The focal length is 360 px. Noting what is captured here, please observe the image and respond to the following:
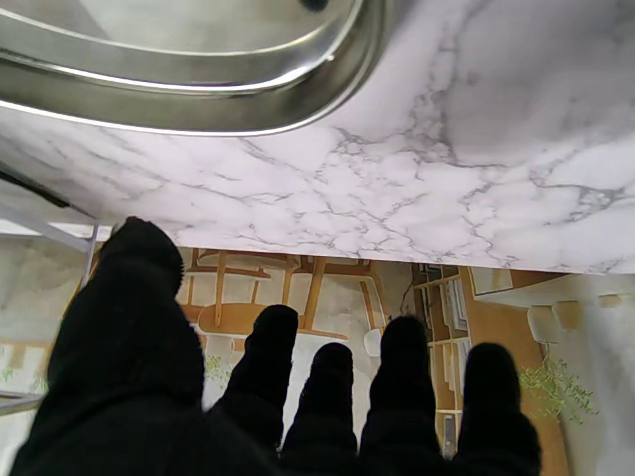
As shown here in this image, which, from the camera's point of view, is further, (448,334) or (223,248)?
(448,334)

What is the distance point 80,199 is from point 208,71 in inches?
9.28

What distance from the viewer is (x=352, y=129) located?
0.18m

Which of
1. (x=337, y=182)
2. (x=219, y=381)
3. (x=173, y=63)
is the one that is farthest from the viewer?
(x=219, y=381)

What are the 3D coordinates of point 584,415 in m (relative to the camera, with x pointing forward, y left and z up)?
(0.660, -0.495, -0.330)

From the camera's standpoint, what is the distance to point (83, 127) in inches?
7.91

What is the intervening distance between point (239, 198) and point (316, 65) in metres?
0.17

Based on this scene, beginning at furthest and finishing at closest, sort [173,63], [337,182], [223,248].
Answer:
[223,248]
[337,182]
[173,63]

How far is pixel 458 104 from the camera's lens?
0.16 meters

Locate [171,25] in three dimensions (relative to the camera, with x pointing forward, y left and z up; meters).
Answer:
(0.136, 0.054, 0.079)

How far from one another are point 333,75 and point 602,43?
90 mm

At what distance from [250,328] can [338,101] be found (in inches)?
22.47

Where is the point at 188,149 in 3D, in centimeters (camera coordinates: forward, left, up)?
(21.5, 7.7, 5.2)

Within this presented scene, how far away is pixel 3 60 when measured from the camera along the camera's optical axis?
145 mm

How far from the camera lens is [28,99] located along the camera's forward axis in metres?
0.15

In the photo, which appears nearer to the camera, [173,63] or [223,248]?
[173,63]

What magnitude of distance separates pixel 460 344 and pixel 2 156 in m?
0.69

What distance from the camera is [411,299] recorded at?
2.282 ft

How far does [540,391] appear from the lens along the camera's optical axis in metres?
0.66

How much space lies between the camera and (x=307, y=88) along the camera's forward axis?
13.9cm

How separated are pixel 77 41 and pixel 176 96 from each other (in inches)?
1.55

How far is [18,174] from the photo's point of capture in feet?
0.89
